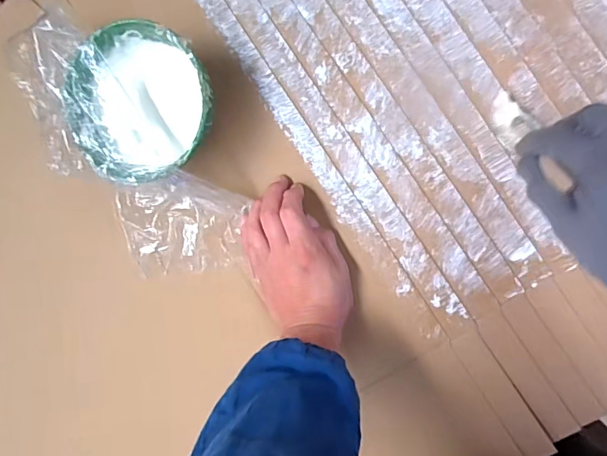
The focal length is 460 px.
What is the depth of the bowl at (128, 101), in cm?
41.4
